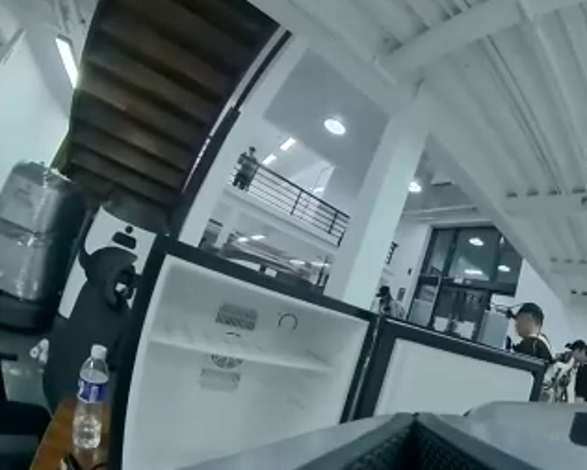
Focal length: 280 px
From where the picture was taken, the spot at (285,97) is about 2.9 m away.
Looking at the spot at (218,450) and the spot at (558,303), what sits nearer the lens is the spot at (218,450).
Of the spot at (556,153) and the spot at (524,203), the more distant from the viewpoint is the spot at (524,203).
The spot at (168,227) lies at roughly 3.2 m from the camera.
